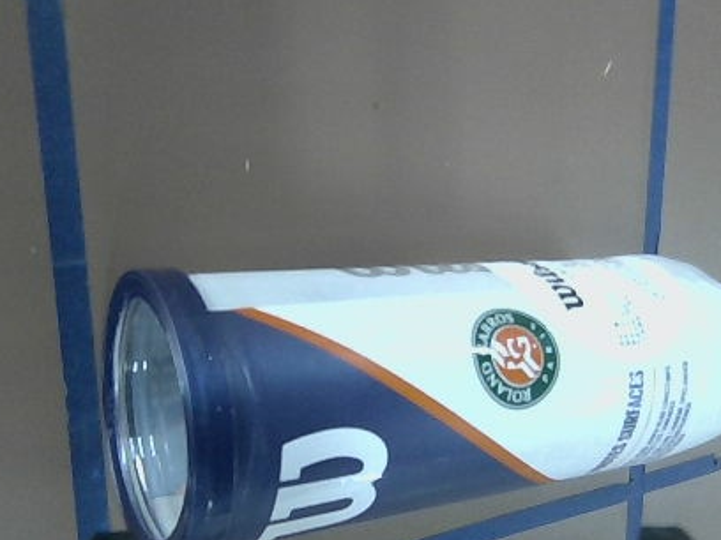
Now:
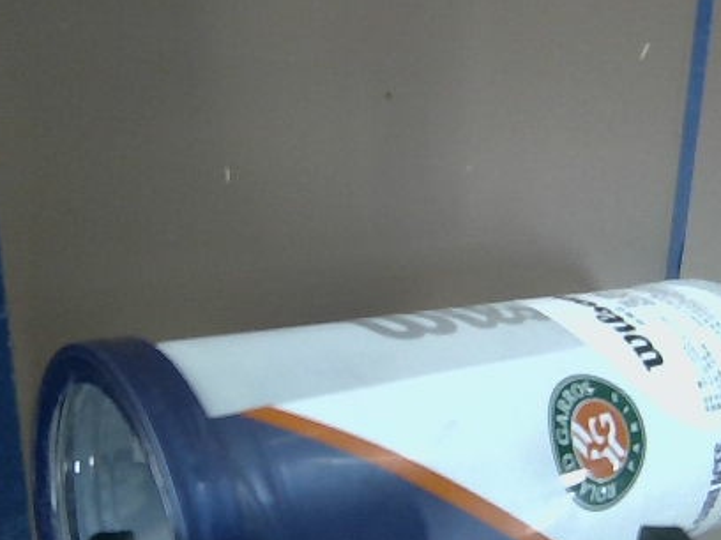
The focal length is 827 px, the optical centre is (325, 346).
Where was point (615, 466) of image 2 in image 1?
[530, 376]
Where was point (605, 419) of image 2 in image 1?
[522, 340]
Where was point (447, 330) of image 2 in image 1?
[402, 274]
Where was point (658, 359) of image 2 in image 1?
[579, 302]
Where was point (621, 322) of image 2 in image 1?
[553, 276]
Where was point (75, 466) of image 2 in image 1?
[132, 367]
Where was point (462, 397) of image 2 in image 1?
[401, 315]
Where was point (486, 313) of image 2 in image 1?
[441, 266]
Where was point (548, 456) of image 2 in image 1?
[469, 362]
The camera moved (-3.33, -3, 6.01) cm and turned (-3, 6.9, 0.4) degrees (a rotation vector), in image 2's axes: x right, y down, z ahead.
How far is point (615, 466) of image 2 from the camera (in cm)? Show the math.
Same point in image 1: (530, 376)
Lens distortion: small
Without the rotation = (530, 376) rotated by (3, -6.9, -0.4) degrees = (427, 331)
Shift in x = 427 − 615 = -188 px
Pixels from centre = 427 − 325 = 102 px
Depth = (focal length × move right − pixels from centre × move ahead) ÷ shift = (827 × (-3.33) − 102 × 6.01) ÷ (-188) = (-2753.91 − 613.02) ÷ (-188) = -3366.93 ÷ (-188) = 17.9 cm
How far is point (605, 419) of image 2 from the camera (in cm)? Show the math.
Same point in image 1: (522, 340)
Lens distortion: small
Without the rotation = (522, 340) rotated by (3, -6.9, -0.4) degrees = (419, 296)
Shift in x = 419 − 605 = -186 px
Pixels from centre = 419 − 325 = 94 px
Depth = (focal length × move right − pixels from centre × move ahead) ÷ shift = (827 × (-3.33) − 94 × 6.01) ÷ (-186) = (-2753.91 − 564.94) ÷ (-186) = -3318.85 ÷ (-186) = 17.8 cm
